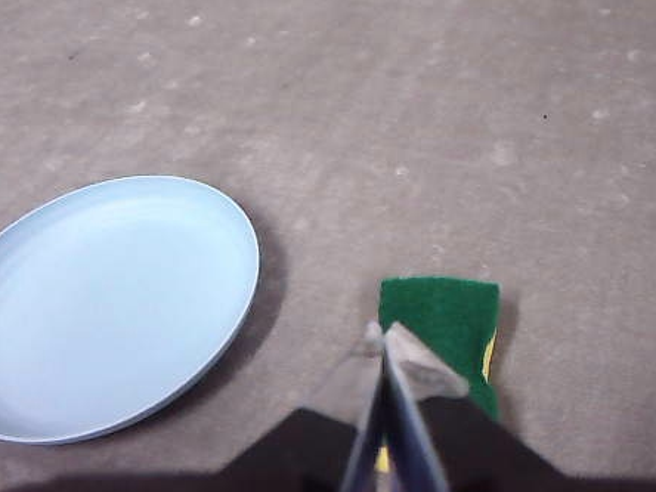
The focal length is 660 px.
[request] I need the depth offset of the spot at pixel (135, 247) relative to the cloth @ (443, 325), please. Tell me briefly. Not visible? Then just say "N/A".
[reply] 11.8 cm farther.
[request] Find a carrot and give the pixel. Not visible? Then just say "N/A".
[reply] N/A
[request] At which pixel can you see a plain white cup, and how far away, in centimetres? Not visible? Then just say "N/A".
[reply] N/A
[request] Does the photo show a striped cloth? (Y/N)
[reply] N
